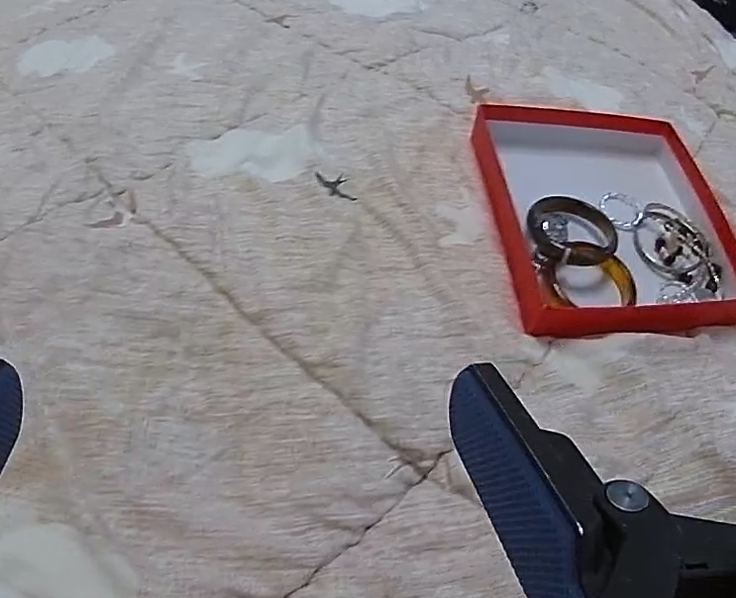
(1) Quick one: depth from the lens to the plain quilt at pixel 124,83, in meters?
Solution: 0.501 meters
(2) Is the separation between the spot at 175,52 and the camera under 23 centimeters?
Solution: no
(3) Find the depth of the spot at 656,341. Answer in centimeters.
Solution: 38.8 centimeters
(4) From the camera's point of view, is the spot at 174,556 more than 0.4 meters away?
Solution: no
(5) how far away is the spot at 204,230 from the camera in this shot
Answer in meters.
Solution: 0.410 meters
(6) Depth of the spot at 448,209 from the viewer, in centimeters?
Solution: 45.3 centimeters
